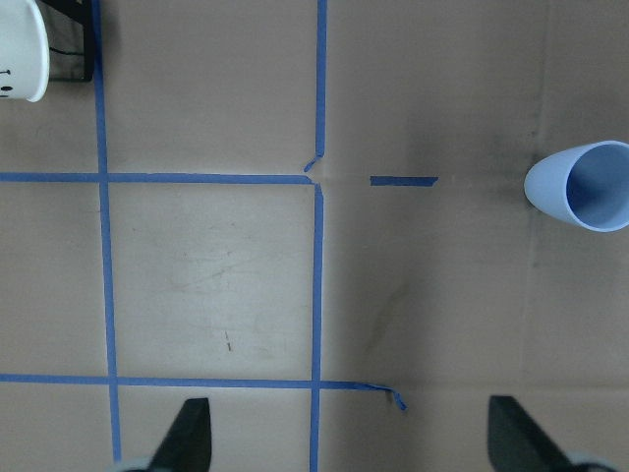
**How far is the point at <247, 238> away from the point at <17, 52>, in inches? Digits only.**
10.5

**The point at <579, 23> is less than 9 inches from camera, true? Reply YES or NO.**
NO

**Could you estimate how far the point at <175, 178> is from the camera, in inches? Digits only.**
19.8

**quick q: the point at <281, 164> under 9 inches from the cam? Reply YES or NO.**
NO

**The point at <247, 238> is how far from the camera, in inches? Digits only.**
20.1

**depth from camera for the point at <269, 445>
I need it in inches. Digits only.**
21.5

**Could you estimate how far the point at <17, 52> is from the camera, in inches? Digits only.**
14.7

